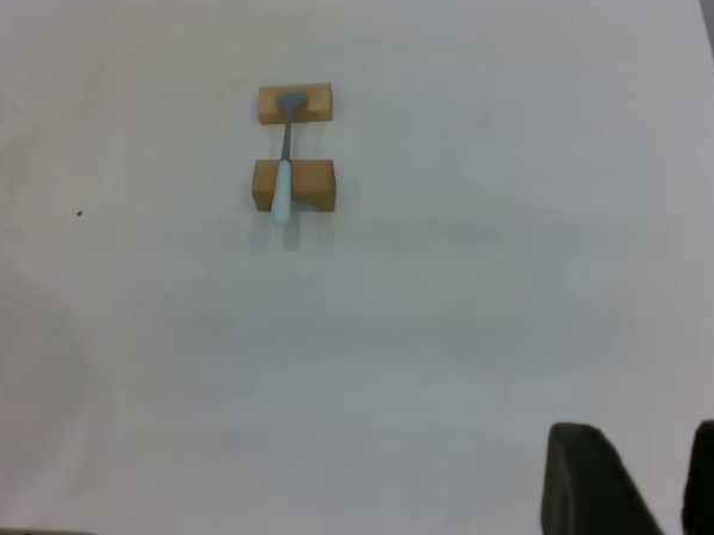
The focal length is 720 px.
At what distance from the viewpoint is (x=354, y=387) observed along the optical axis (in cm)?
48.7

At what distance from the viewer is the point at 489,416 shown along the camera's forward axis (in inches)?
18.62

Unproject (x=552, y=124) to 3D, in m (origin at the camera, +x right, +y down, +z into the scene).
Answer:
(0.159, -0.116, 0.590)

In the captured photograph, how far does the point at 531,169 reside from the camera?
0.569 metres

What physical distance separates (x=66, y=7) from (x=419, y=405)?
0.507 meters

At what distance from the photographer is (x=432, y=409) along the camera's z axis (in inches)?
18.79

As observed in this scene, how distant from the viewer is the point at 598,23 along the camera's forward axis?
0.643 meters

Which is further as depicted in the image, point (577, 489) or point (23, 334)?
point (23, 334)

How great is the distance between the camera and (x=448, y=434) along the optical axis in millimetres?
468

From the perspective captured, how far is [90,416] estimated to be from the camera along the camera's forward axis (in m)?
0.488

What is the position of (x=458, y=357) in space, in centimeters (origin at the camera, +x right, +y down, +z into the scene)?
(7.0, 6.2, 49.4)

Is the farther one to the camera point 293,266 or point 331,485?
point 293,266

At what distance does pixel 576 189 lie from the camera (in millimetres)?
557

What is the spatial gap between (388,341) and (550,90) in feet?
0.874

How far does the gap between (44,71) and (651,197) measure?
1.722 ft

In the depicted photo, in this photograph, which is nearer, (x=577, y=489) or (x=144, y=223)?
(x=577, y=489)

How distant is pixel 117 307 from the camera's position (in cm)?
52.8

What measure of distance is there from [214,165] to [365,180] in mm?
124

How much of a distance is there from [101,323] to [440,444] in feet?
0.841

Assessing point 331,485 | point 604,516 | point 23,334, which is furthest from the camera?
point 23,334

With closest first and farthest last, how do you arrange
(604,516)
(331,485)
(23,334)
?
(604,516)
(331,485)
(23,334)

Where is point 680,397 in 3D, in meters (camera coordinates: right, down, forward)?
(0.211, 0.085, 0.473)

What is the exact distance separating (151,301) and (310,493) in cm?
18.4
